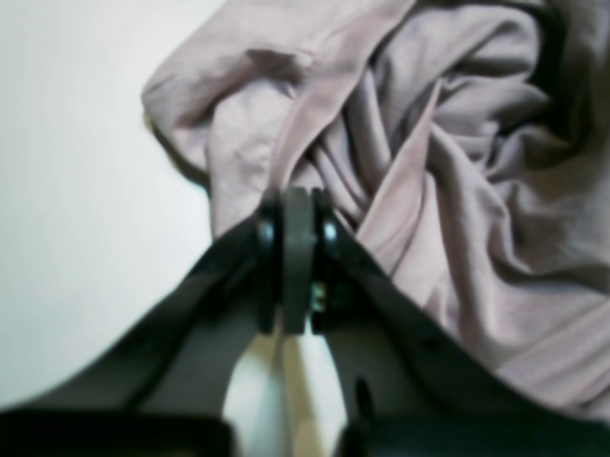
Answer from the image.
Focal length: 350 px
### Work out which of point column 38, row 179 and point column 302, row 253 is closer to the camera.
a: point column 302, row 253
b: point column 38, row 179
a

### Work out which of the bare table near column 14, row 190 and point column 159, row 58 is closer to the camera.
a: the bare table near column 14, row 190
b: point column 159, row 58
a

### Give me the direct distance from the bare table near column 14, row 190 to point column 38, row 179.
1.1 cm

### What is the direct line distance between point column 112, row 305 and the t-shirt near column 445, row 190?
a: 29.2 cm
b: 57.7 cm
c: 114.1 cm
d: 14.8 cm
d

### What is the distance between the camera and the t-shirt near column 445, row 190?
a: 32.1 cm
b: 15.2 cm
b

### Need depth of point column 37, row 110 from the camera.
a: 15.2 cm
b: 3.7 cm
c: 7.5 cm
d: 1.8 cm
a

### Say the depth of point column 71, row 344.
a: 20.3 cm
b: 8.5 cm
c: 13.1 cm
c

